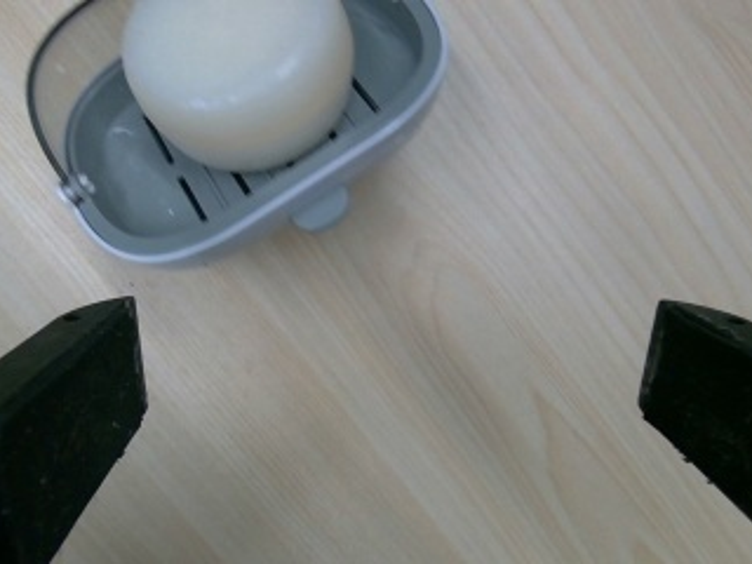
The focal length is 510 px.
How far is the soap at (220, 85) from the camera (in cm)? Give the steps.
Real size ≈ 6.3 cm
Opposite edges: (130, 85), (348, 85)
Size in pixels = 348 − 130 = 218 px
Depth = focal length × real size / size in pixels = 510 × 6.3 / 218 = 14.7 cm
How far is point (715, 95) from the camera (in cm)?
22.1
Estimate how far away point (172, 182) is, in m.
0.18
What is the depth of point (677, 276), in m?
0.22
